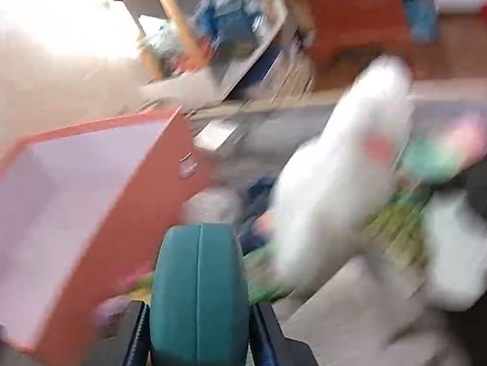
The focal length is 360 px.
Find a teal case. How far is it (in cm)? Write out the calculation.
Location: (199, 308)
Edges: (150, 311), (249, 311)
Span in pixels = 249 - 150 = 99 px
Actual span ≈ 2.8 cm
Depth = focal length × actual span / span in pixels = 360 × 2.8 / 99 = 10.2 cm
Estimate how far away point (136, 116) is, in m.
0.419
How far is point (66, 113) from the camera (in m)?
0.669
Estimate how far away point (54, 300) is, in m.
0.264
